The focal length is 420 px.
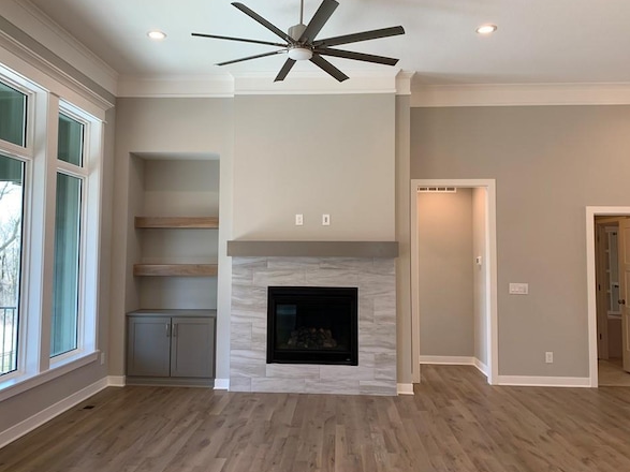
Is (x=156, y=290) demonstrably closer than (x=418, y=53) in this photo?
No

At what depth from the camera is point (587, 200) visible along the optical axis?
191 inches

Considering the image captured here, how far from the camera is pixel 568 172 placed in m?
4.87

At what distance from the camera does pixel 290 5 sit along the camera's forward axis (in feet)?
10.7

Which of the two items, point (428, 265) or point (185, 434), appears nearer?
point (185, 434)

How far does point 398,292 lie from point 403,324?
0.35 metres

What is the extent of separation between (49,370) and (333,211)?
9.89 ft

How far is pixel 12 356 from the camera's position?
3.36 meters

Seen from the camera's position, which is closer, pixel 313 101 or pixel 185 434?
pixel 185 434

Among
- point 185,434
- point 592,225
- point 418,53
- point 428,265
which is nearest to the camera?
point 185,434

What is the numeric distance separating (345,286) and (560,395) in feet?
8.27

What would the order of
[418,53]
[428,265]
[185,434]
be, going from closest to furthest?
[185,434], [418,53], [428,265]

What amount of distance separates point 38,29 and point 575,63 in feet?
16.5

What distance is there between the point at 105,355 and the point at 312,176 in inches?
119

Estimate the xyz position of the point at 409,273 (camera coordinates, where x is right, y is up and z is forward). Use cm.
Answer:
(102, -40, 456)

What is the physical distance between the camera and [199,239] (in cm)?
516

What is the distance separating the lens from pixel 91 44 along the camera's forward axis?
3945 millimetres

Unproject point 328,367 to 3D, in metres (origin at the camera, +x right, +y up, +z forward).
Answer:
(0.15, -1.39, 4.44)

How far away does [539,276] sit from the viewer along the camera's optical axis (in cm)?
484

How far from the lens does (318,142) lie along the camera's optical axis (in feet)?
14.9

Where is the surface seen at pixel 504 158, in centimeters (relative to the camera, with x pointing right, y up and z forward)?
(222, 91, 492)

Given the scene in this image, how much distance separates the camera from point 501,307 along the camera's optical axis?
15.9ft

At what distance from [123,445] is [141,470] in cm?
46
